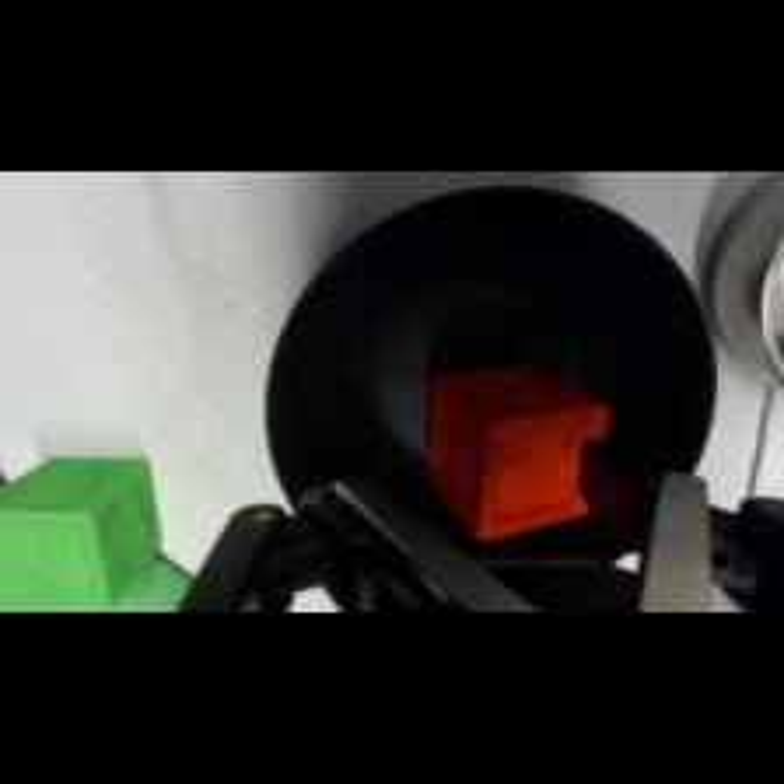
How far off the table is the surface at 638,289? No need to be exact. approximately 4 cm
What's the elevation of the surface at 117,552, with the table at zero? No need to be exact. approximately 4 cm
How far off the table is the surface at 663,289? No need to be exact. approximately 5 cm
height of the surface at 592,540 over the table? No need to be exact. approximately 6 cm
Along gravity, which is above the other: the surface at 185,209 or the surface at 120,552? the surface at 120,552
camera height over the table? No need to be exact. approximately 22 cm
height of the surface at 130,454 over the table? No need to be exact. approximately 0 cm
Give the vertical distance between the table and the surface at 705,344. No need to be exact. approximately 6 cm
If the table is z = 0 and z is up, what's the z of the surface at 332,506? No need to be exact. approximately 13 cm
